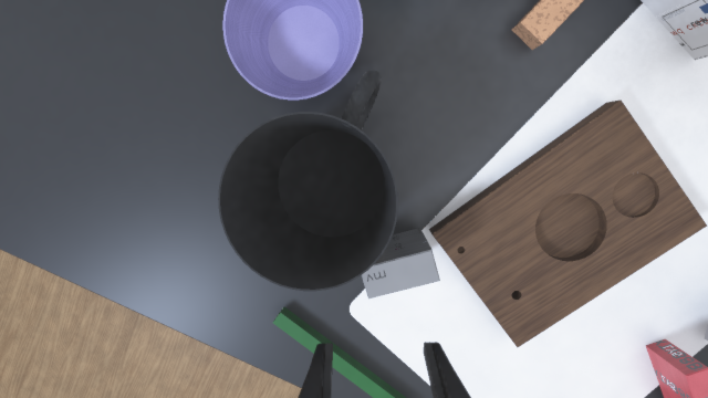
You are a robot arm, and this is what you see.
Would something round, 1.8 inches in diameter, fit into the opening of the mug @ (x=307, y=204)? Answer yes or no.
Yes

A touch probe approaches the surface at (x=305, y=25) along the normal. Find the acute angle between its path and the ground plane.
90°

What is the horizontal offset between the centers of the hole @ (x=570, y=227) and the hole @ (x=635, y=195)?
1.9 inches

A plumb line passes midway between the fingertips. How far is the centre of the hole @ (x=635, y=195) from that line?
7.3 inches

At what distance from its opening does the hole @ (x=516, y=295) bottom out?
0.4 inches

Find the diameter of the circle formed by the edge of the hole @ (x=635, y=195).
1.3 inches

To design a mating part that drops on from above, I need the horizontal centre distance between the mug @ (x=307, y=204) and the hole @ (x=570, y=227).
7.1 inches

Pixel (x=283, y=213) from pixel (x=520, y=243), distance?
7.1 inches

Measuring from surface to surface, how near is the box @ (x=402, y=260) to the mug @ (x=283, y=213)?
0.3 inches

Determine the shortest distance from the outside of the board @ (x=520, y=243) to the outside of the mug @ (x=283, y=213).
1.6 inches

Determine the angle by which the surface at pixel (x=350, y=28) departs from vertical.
26°

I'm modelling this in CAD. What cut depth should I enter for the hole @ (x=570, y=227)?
0.4 inches

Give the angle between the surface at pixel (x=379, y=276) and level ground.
0°

